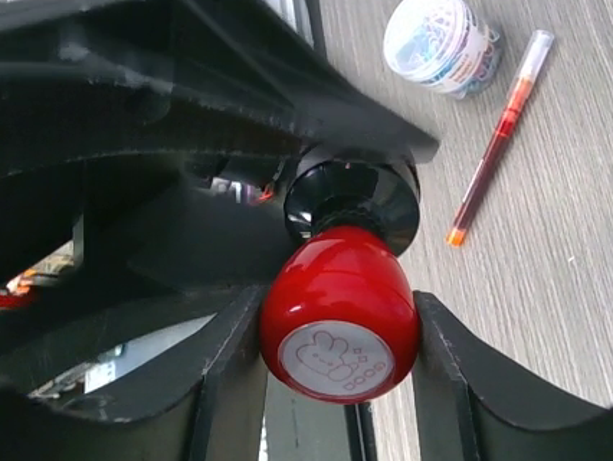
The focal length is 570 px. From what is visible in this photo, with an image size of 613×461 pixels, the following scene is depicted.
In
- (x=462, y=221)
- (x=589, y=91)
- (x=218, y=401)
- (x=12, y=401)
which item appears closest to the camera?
(x=12, y=401)

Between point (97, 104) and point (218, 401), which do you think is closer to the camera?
point (218, 401)

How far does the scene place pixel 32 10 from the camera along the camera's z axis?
0.114 m

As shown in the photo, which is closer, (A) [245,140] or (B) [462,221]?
(A) [245,140]

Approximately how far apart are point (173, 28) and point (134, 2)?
14 mm

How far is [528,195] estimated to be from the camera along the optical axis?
0.328 metres

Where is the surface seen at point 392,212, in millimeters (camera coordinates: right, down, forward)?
(24, -5, 155)

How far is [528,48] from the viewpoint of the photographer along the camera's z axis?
332 mm

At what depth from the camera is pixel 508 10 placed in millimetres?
358

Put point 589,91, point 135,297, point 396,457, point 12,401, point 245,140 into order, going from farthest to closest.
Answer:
point 396,457 > point 589,91 > point 135,297 > point 245,140 > point 12,401

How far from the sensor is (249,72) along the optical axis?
146mm

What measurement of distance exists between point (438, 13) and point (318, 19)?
0.694ft

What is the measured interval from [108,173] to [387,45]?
255mm

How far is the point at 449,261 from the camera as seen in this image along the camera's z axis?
14.54 inches

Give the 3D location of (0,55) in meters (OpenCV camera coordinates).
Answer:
(-0.054, -0.031, 0.104)

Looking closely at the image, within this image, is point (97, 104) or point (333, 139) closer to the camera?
point (97, 104)

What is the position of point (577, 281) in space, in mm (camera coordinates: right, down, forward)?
(149, 28, 297)

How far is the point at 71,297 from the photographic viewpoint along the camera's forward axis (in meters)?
0.154

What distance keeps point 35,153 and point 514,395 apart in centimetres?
9.4

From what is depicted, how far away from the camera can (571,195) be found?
306 mm

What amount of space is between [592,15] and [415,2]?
0.108 metres

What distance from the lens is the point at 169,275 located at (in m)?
0.164
